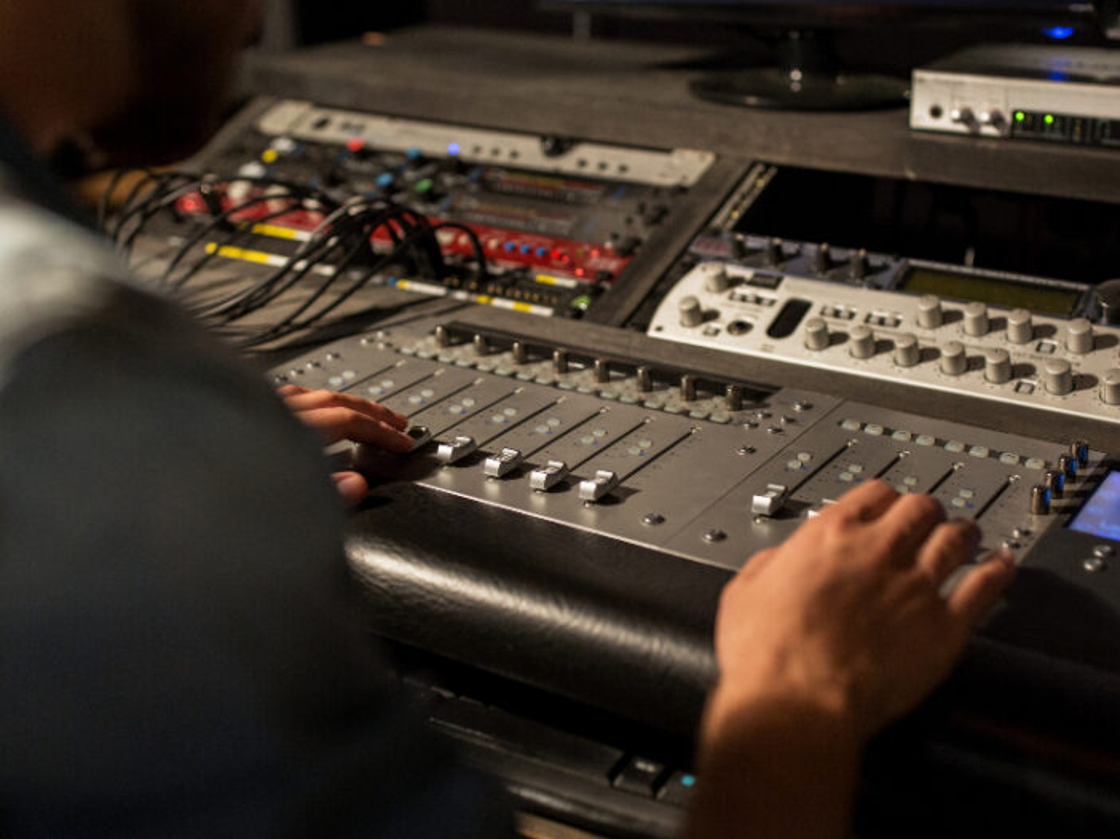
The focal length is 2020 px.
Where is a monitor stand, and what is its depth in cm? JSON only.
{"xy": [801, 80], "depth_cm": 165.2}
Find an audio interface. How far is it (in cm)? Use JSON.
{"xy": [1077, 96], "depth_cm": 142.3}
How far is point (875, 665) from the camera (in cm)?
101.1
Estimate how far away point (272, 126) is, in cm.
180.3
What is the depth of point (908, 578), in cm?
105.5
